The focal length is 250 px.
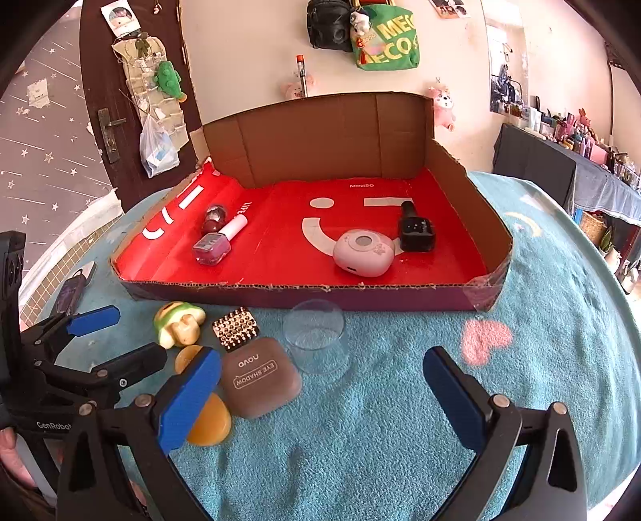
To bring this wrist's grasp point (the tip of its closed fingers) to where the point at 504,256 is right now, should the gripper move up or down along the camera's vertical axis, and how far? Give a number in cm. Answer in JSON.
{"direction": "up", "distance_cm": 5.1}

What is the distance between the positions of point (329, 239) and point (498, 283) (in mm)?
168

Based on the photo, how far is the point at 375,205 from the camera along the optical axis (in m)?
0.300

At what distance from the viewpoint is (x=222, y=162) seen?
362 mm

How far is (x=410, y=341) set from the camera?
160mm

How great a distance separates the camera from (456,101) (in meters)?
0.938

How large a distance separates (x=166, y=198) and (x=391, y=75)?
4.222 ft

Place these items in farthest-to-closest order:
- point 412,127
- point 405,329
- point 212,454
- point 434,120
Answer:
point 412,127 > point 434,120 > point 405,329 > point 212,454

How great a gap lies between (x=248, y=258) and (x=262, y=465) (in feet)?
0.629

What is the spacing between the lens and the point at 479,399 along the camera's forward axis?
0.208 feet

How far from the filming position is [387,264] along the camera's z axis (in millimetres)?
195

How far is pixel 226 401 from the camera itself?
5.24 inches

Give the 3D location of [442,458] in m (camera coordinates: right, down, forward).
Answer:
(0.068, 0.102, 0.099)

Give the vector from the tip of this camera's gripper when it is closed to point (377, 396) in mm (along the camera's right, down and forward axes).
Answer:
(34, 37, 7)

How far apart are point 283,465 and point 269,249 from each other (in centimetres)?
20.1

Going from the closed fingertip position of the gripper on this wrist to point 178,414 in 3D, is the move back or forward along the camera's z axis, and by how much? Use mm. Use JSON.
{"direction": "back", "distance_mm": 63}

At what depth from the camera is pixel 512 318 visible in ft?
0.504

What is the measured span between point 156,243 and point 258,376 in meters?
0.234

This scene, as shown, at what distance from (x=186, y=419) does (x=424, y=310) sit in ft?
0.545

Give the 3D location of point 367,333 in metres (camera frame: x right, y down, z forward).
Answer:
(0.033, 0.039, 0.172)

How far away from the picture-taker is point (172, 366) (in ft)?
0.539

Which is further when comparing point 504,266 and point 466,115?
point 466,115

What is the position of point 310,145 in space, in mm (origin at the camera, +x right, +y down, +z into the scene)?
(-16, -200, 332)

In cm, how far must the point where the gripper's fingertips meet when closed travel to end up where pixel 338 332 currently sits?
1.5

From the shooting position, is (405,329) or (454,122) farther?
(454,122)

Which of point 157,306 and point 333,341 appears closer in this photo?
point 333,341

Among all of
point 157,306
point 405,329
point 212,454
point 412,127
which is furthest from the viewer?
point 412,127
